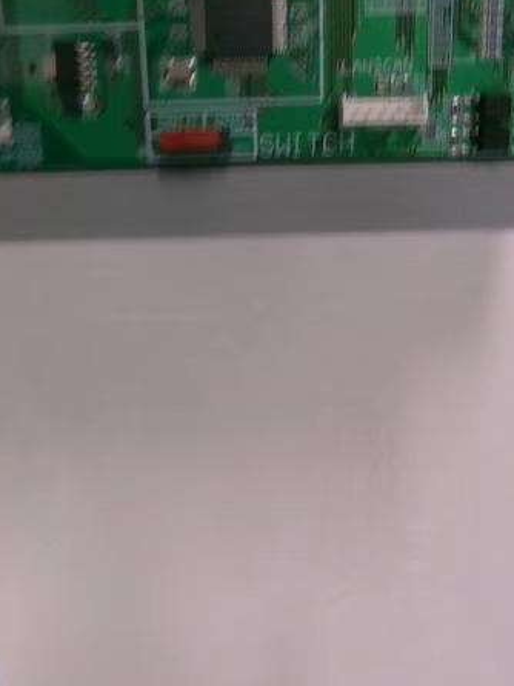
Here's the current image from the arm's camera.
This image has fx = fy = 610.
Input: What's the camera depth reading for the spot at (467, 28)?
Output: 8.8 cm.
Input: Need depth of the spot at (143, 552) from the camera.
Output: 26.0 cm.
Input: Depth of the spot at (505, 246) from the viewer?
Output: 23.3 cm.
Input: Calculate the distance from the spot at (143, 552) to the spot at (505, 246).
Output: 19.6 cm.
